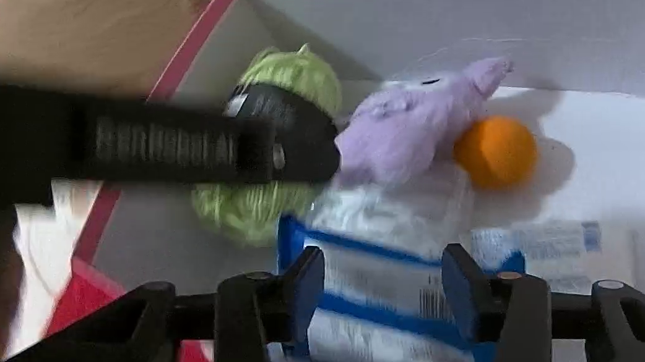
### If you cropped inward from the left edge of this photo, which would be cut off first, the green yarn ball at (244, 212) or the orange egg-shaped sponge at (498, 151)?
The green yarn ball

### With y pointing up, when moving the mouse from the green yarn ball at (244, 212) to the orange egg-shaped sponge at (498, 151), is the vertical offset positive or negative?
Positive

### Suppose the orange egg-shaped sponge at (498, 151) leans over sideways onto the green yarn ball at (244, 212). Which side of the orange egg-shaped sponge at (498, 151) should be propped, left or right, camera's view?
Left

